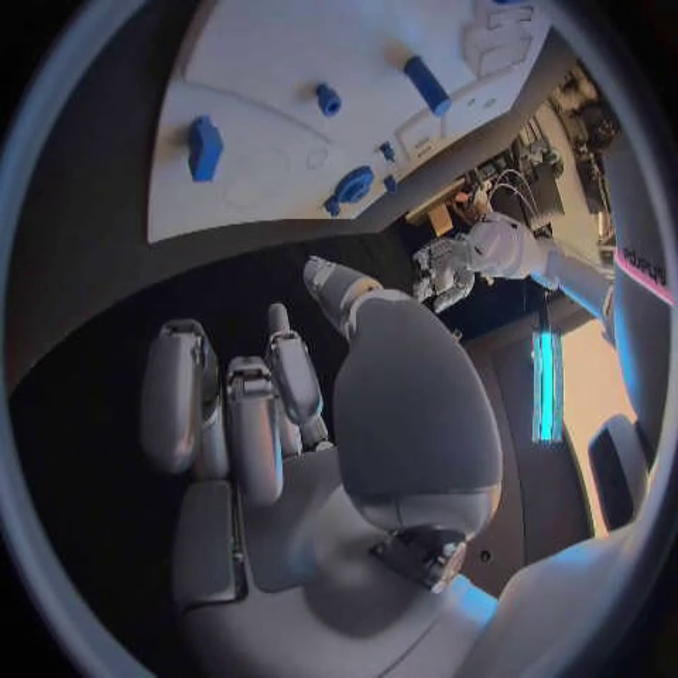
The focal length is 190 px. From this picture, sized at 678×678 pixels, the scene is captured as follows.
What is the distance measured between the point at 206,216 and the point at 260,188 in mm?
55

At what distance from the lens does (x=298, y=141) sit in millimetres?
126

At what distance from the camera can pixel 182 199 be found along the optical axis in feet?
0.340

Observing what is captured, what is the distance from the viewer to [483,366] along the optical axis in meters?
2.120

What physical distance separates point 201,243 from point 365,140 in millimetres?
202

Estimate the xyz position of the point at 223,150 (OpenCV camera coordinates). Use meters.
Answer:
(-0.073, -0.101, 0.091)

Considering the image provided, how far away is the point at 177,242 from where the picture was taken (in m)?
0.142

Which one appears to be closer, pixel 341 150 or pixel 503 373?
pixel 341 150

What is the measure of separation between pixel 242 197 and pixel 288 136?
65 millimetres

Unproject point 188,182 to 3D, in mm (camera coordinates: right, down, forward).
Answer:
(-104, -90, 96)

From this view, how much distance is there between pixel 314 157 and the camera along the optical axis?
0.155 m

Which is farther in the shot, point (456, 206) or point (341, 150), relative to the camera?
point (456, 206)

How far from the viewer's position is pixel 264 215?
0.201 meters

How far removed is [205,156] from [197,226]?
0.099 meters

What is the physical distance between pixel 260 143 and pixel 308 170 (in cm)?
7.5

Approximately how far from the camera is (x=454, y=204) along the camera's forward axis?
151.6cm

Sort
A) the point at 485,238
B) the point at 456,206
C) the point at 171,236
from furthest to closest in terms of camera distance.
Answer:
the point at 456,206
the point at 485,238
the point at 171,236

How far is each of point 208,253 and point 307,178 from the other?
140 millimetres

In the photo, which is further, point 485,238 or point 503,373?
point 503,373

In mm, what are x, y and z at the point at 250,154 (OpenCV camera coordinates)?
(-63, -112, 111)

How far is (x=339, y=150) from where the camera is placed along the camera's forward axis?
0.161 m

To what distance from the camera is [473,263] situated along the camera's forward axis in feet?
0.995

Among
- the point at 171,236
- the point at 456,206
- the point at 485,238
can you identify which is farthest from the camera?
the point at 456,206
